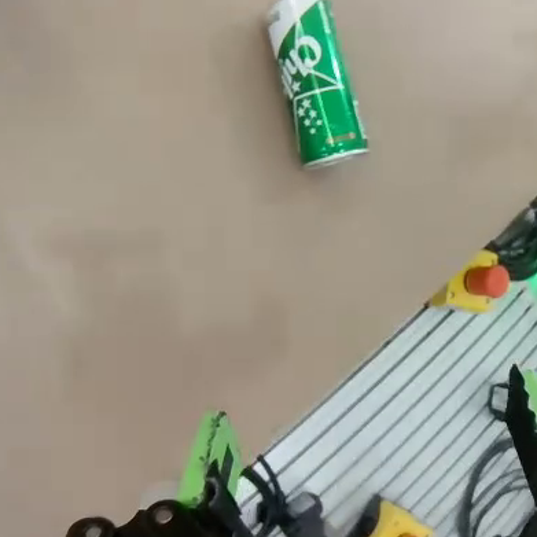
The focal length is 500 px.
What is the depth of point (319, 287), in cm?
39.8
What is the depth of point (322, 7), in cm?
33.6
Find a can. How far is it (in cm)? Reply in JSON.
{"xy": [316, 78], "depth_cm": 33.9}
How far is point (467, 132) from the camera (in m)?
0.466
